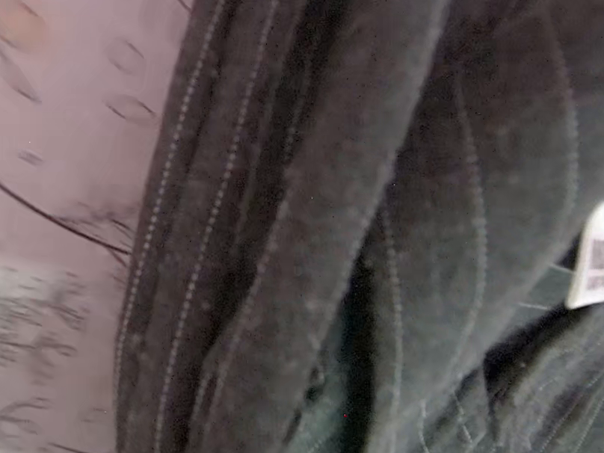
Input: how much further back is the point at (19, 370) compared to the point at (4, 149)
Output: 2.1 cm
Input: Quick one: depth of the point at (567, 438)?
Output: 27.1 cm
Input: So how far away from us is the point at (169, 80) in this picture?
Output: 10.7 cm
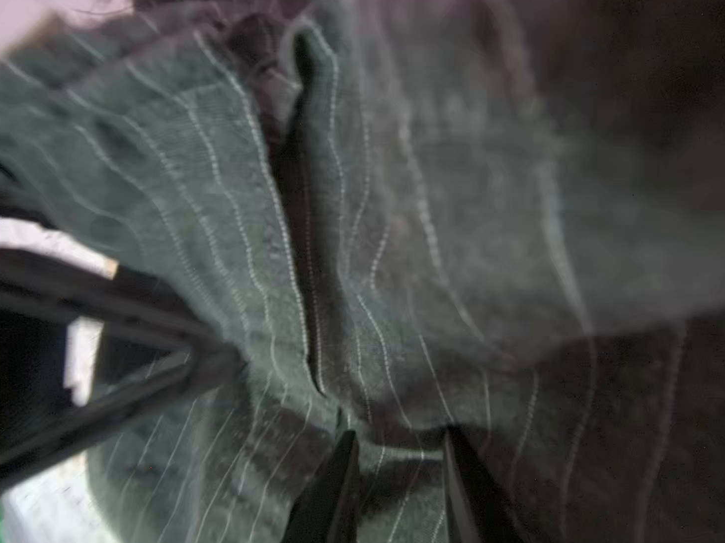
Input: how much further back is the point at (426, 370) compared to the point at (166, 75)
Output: 2.7 cm
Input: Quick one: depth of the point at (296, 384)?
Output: 12.2 cm
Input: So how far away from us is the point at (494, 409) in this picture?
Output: 9.2 cm
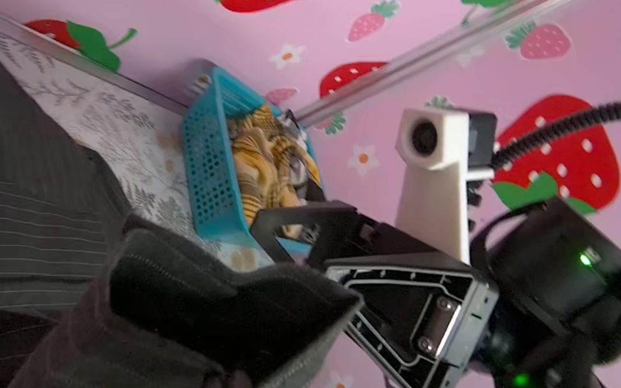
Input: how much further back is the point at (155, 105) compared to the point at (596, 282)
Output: 34.9 cm
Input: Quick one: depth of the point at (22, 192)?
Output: 37.8 cm
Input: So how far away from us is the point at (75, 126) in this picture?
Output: 46.9 cm
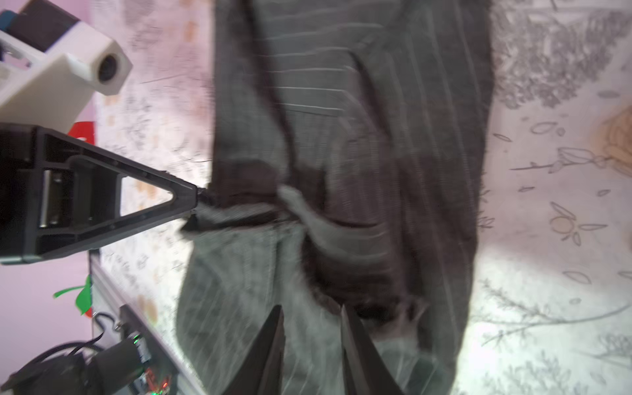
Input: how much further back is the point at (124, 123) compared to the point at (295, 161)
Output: 20.2 cm
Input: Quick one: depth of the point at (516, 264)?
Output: 11.6 cm
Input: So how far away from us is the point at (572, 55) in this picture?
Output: 10.0 cm
